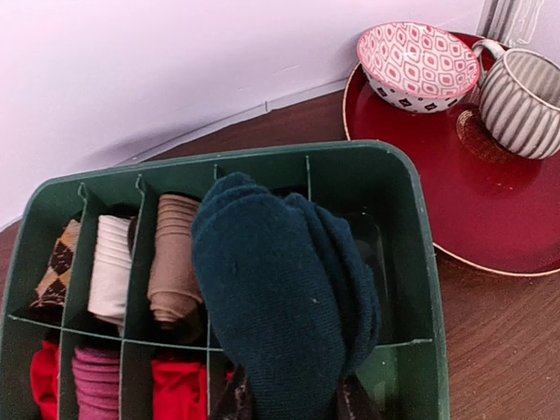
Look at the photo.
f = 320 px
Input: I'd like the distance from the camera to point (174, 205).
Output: That's 21.8 cm.
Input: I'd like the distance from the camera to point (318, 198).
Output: That's 22.8 cm.
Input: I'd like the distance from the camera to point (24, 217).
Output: That's 20.9 cm.
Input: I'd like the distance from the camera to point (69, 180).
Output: That's 21.4 cm.
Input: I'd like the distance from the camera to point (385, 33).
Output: That's 27.6 cm.
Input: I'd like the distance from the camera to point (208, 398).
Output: That's 14.8 cm.
